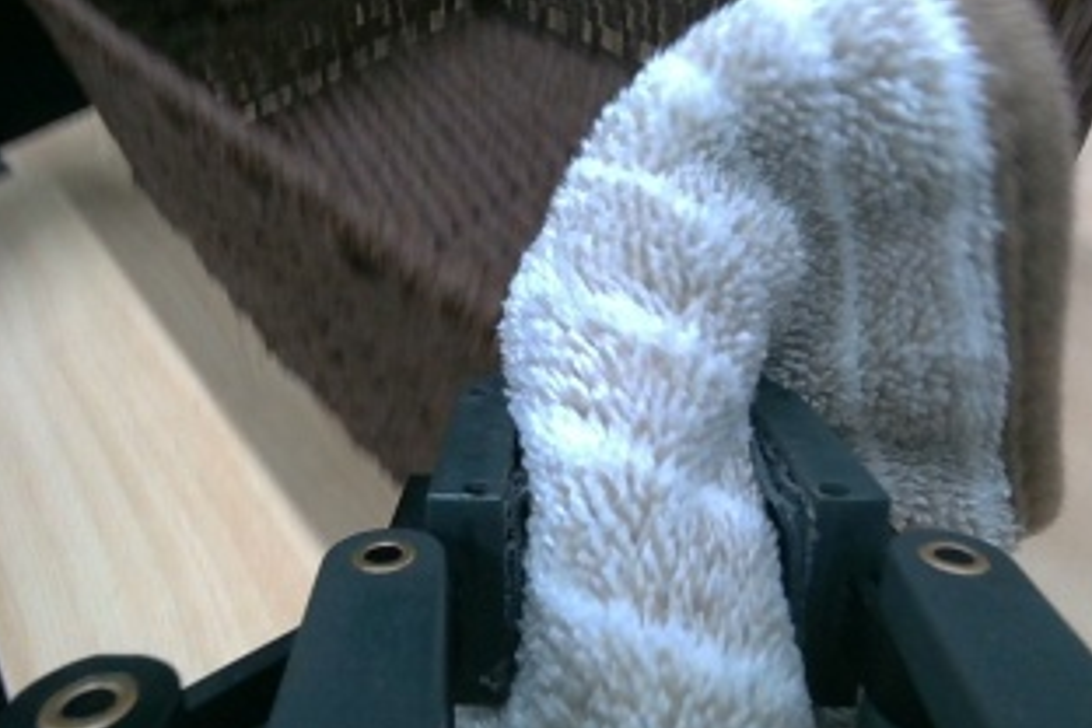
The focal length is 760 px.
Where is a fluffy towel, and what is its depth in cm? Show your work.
Location: (806, 232)
Edges: (504, 368), (1045, 404)
Size in pixels = √((1045 − 504)² + (404 − 368)²) = 542 px
Real size ≈ 7.0 cm
Depth = focal length × real size / size in pixels = 760 × 7.0 / 542 = 9.8 cm
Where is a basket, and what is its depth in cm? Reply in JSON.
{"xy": [348, 113], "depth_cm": 39.9}
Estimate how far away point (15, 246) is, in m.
0.392
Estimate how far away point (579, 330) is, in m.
0.086
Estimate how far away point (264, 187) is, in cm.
18.2
